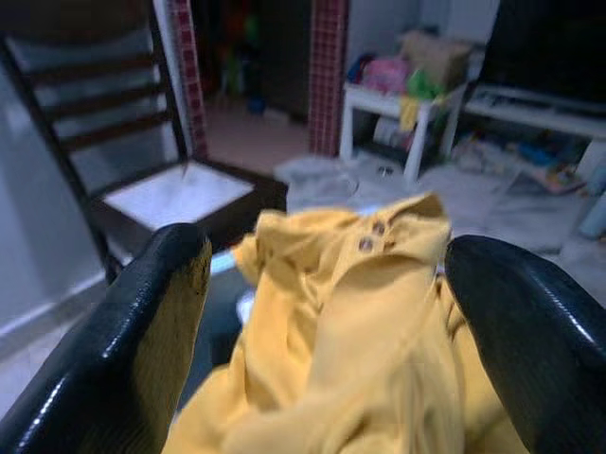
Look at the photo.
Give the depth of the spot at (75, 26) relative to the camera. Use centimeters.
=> approx. 87.7cm
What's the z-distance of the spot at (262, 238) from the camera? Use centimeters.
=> approx. 42.7cm
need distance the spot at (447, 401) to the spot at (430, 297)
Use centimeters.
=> approx. 8.4cm
